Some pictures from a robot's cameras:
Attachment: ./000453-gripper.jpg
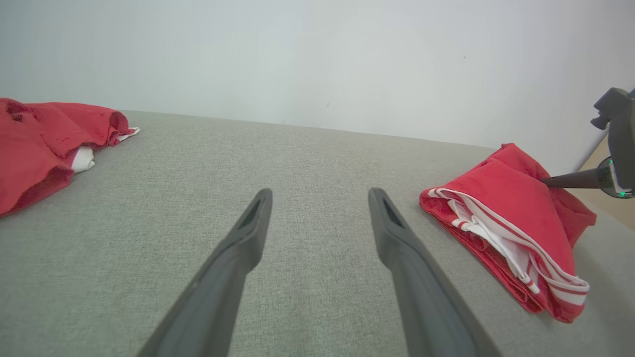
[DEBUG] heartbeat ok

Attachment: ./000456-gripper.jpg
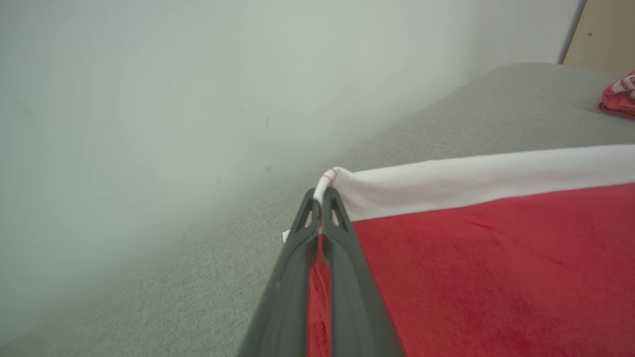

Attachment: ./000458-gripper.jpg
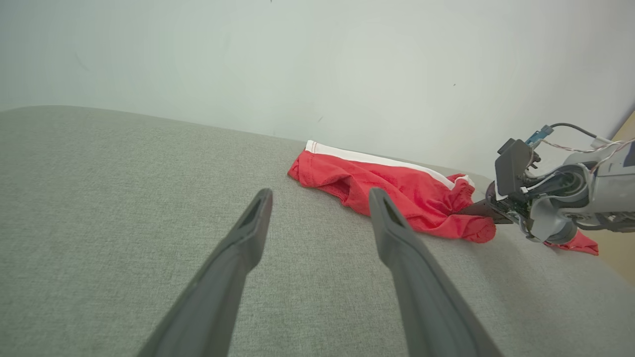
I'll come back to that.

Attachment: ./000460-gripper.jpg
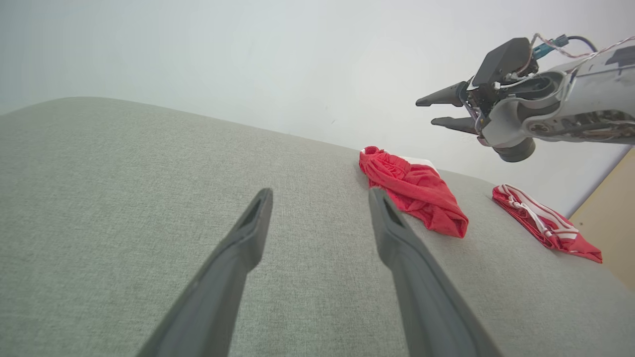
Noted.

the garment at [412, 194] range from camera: 0.31 m
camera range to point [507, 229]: 0.39 m
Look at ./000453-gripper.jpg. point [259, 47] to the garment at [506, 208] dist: 0.58 m
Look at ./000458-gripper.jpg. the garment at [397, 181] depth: 0.34 m
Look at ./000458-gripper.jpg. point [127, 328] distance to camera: 0.14 m
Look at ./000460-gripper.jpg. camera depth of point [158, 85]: 0.60 m
